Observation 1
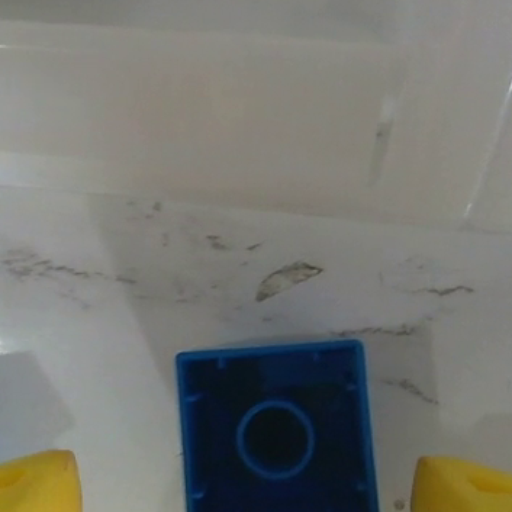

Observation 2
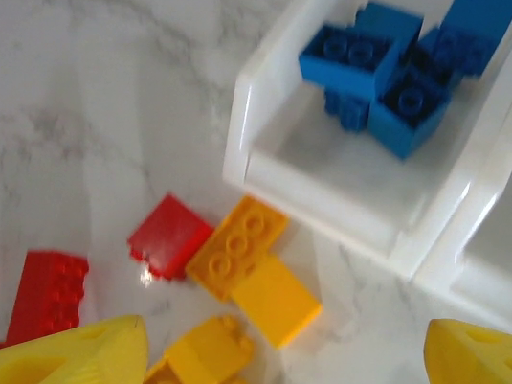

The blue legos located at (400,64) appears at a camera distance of 0.21 m.
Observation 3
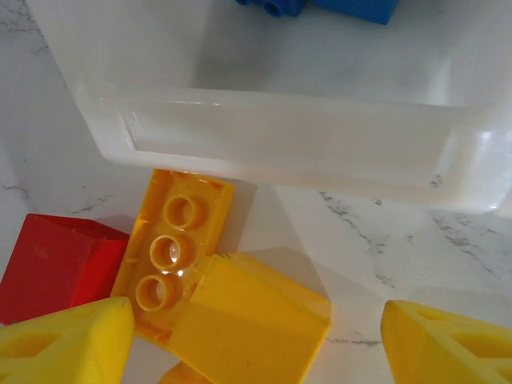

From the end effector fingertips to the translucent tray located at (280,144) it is 0.05 m.
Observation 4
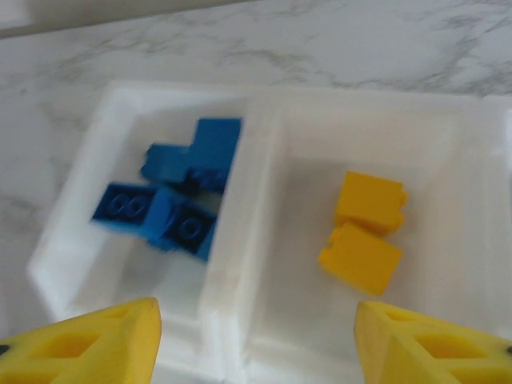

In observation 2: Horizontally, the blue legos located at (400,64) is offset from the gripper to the right.
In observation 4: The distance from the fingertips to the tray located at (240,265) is 0.07 m.
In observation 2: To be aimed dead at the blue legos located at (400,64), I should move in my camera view up.
